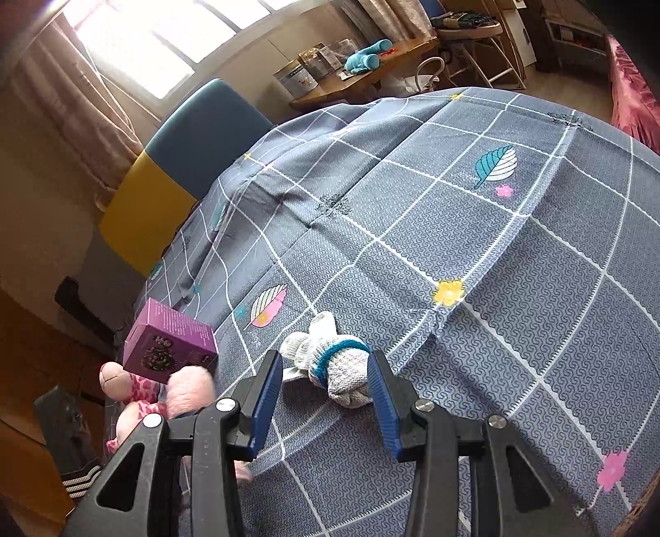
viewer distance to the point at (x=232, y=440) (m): 0.063
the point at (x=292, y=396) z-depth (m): 0.231
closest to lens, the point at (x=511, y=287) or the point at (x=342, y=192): point at (x=511, y=287)
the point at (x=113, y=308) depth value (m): 0.820
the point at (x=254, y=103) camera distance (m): 0.880
